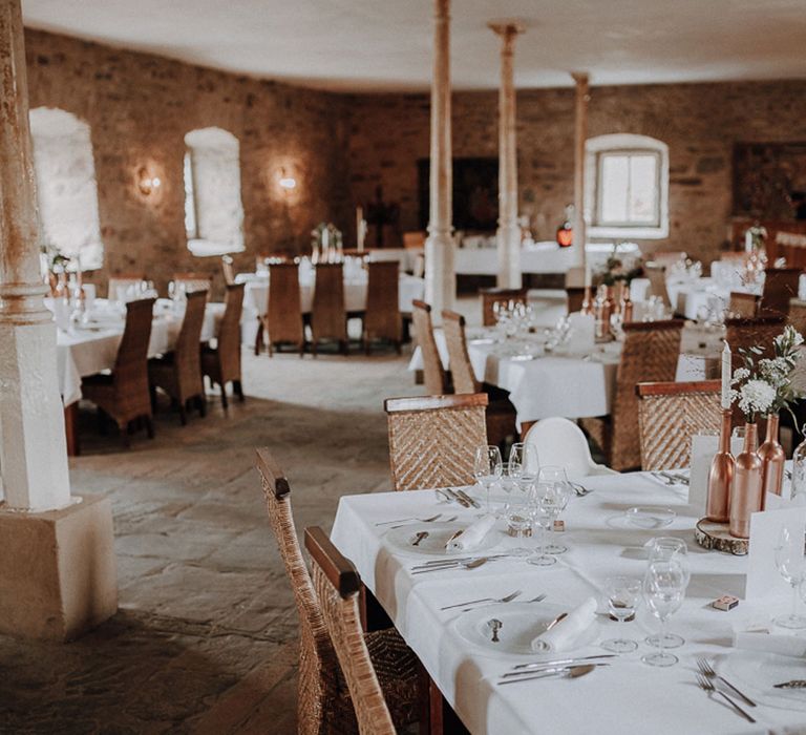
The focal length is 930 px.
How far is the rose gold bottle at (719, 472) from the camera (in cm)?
248.8
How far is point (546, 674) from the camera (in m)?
1.77
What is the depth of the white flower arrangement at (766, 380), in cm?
233.6
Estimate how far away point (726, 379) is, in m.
2.45
